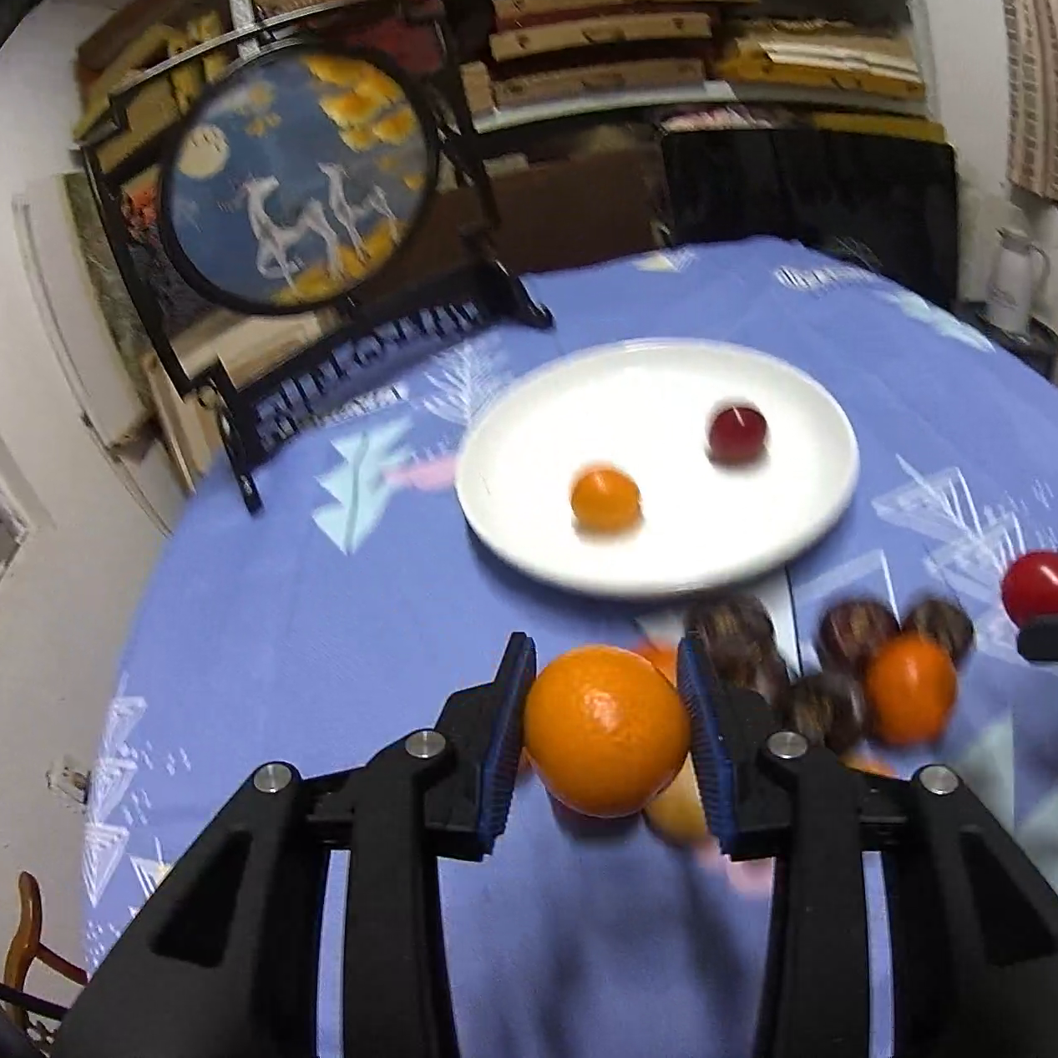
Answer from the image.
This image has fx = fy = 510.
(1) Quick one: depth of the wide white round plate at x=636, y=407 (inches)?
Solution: Somewhere near 15.4 inches.
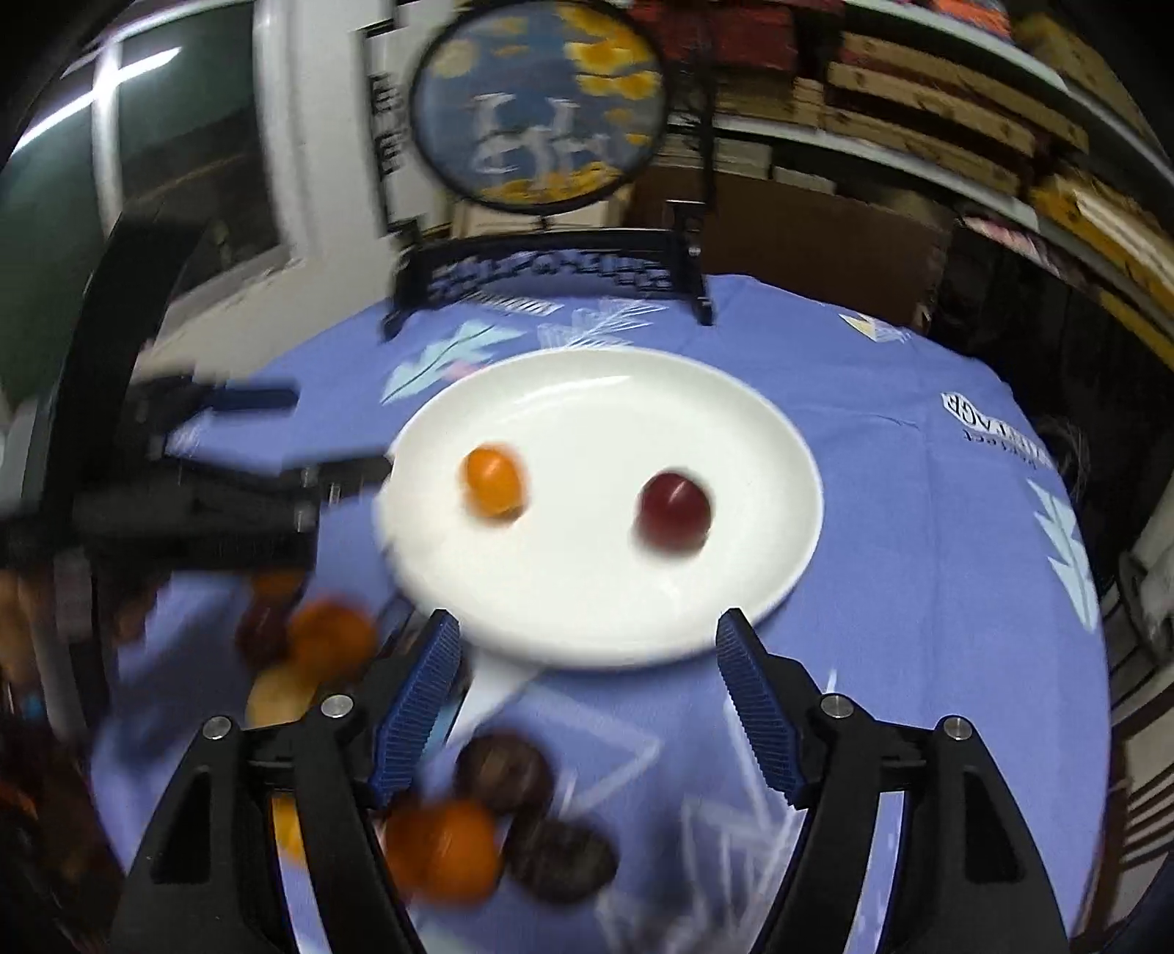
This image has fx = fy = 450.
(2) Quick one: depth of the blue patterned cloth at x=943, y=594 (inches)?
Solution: Somewhere near 8.1 inches.
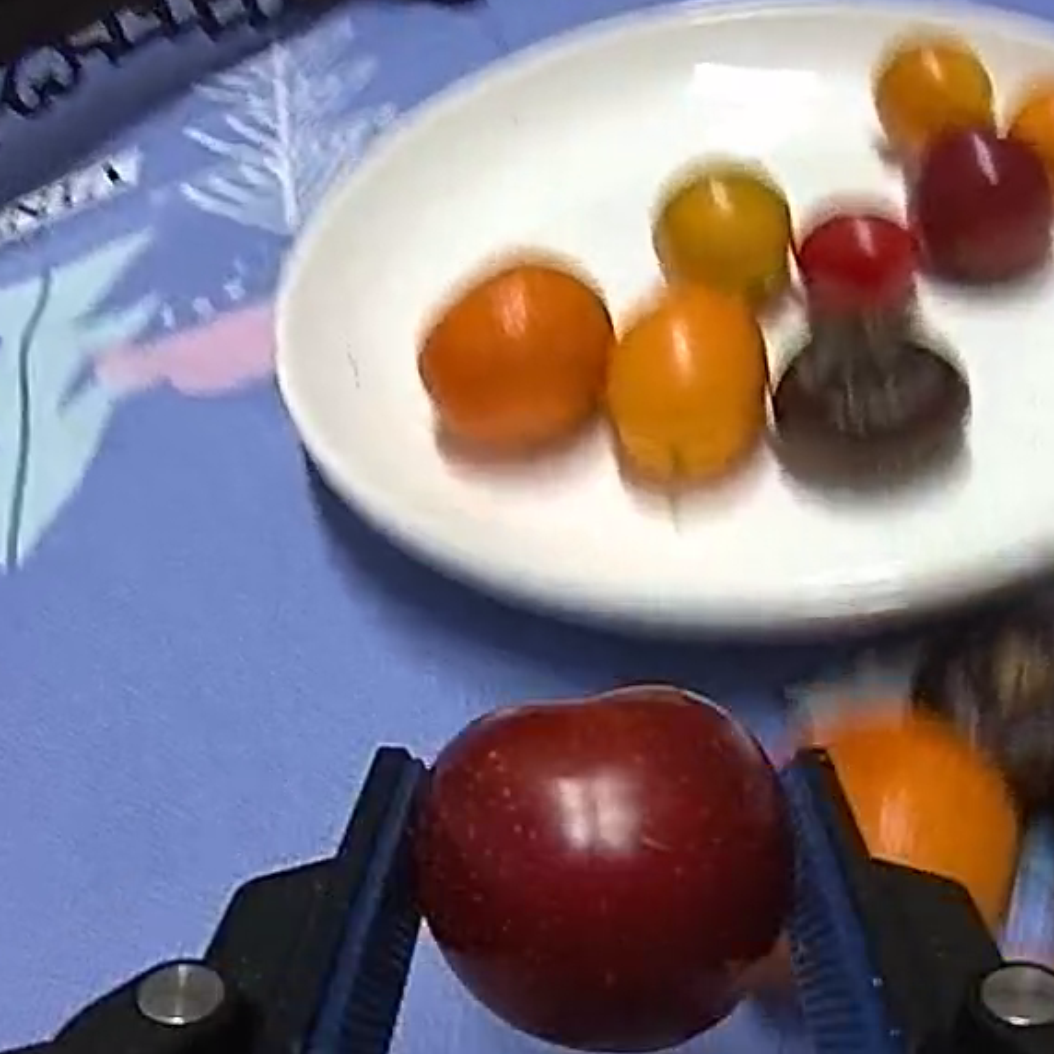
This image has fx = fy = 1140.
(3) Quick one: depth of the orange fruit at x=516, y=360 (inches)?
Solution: Somewhere near 9.5 inches.
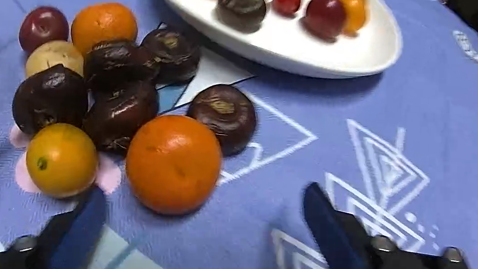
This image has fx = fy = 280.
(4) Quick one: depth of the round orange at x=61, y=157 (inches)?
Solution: Somewhere near 4.2 inches.
